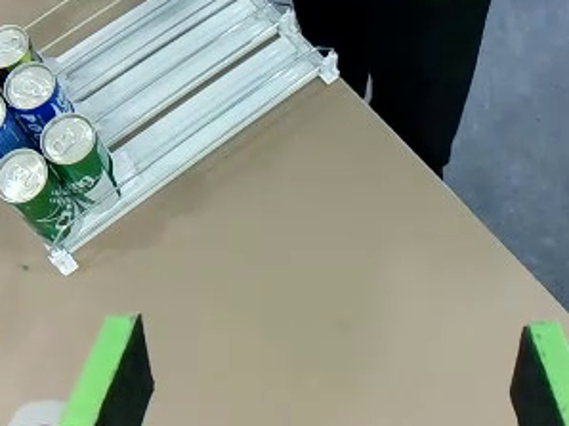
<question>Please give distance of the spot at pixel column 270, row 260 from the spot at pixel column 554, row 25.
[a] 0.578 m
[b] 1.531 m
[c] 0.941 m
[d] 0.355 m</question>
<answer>b</answer>
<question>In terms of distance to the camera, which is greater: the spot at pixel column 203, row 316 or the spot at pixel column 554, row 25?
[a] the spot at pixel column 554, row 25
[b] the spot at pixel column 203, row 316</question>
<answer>a</answer>
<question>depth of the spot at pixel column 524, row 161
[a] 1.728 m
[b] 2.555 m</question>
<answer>a</answer>
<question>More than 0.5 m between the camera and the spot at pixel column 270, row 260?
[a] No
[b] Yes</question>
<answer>b</answer>
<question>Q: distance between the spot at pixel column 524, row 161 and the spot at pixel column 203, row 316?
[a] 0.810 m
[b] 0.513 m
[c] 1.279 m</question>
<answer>c</answer>
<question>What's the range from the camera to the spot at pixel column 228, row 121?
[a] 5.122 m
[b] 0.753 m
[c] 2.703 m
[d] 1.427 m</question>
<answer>b</answer>
